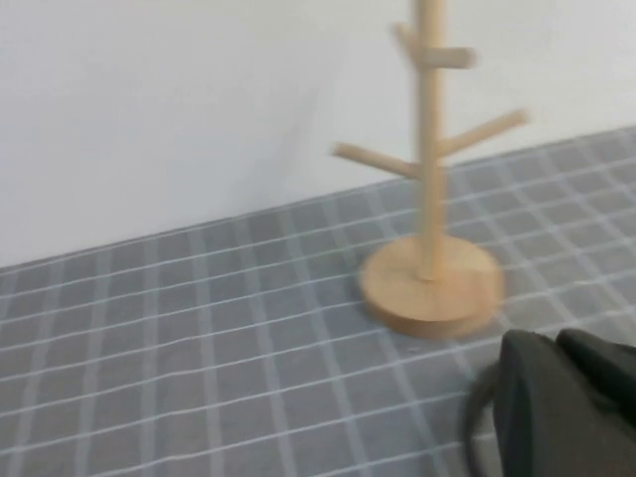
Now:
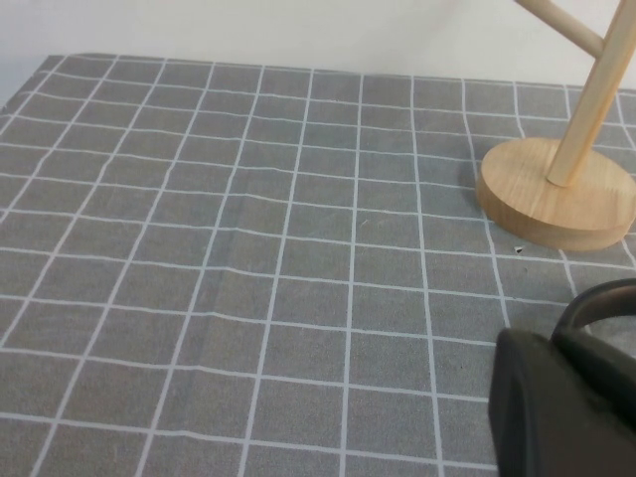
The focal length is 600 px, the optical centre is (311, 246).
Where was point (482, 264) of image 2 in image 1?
[389, 375]
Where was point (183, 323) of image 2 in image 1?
out of view
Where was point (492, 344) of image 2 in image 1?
[417, 454]
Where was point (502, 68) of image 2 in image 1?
[357, 176]
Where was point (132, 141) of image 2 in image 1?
[47, 353]
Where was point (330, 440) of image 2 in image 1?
out of view
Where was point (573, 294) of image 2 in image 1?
[471, 378]
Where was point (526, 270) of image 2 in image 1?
[425, 368]
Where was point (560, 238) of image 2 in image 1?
[446, 329]
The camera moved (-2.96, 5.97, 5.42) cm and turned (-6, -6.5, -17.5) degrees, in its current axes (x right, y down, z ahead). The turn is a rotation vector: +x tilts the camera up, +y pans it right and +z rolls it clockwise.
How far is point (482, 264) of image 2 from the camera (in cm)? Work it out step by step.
In image 1: (389, 375)
Lens distortion: small
Corrected for the turn = (389, 375) rotated by (6, 6.5, 17.5) degrees = (423, 341)
Disparity in y = 341 − 264 = 77 px
Pixels from centre = 341 − 246 = 95 px
Depth = (focal length × move down − pixels from centre × move ahead) ÷ disparity = (600 × 5.97 − 95 × 5.42) ÷ 77 = (3582 − 514.9) ÷ 77 = 3067.1 ÷ 77 = 39.8 cm
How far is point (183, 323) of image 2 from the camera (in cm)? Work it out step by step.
In image 1: out of view, so can't triangulate
Estimated depth ≈ 35.5 cm
